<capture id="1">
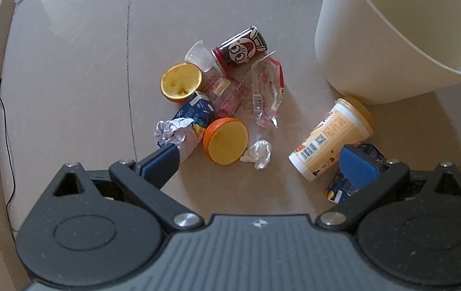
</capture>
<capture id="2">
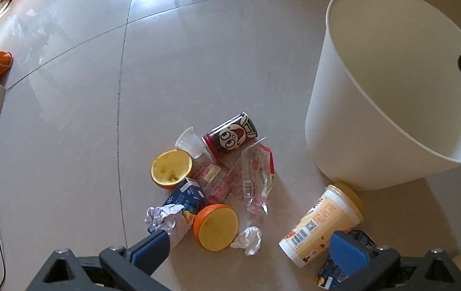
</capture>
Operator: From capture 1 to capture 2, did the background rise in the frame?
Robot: no
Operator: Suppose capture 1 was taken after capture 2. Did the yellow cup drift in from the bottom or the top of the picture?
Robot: the bottom
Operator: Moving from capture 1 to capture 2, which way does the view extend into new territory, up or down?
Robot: up
